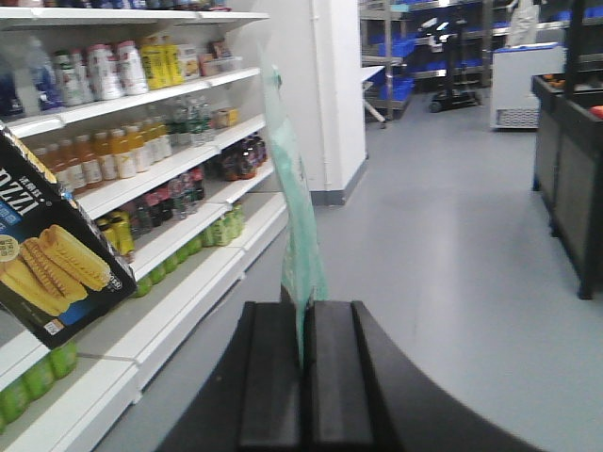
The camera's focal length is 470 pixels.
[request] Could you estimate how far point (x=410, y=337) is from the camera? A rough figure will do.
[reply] 175 centimeters.
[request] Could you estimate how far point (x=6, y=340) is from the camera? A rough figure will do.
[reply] 130 centimeters.
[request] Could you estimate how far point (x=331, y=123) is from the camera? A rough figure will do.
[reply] 297 centimeters.
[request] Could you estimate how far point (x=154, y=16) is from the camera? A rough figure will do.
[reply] 169 centimeters.
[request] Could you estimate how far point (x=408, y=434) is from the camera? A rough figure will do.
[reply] 7 centimeters.
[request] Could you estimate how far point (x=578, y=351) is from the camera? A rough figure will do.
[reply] 159 centimeters.
